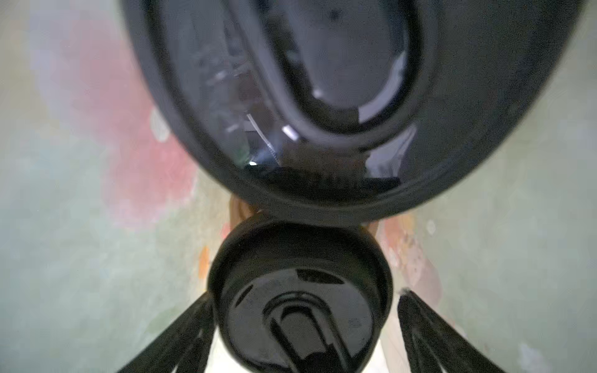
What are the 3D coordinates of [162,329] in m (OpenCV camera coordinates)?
(-0.144, 0.136, 0.209)

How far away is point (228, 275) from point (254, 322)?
23 millimetres

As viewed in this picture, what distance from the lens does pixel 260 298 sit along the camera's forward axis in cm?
8.9

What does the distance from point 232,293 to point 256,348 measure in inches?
1.22

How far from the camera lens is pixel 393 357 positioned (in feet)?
0.864

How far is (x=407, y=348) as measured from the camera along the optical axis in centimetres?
9.5

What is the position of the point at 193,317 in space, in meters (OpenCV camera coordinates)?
(-0.046, 0.051, 0.085)

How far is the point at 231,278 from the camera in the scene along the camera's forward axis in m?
0.089

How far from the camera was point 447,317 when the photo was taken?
238 millimetres

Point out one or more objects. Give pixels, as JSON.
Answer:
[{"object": "black-lidded coffee cup", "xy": [300, 300]}]

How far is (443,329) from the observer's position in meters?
0.076

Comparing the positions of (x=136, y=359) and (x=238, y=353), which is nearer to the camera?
(x=136, y=359)

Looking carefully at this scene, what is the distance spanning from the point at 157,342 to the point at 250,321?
0.034 m

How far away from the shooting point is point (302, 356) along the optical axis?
9.6 centimetres

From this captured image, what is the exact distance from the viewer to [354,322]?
0.300 ft

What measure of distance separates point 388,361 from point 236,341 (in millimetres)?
260
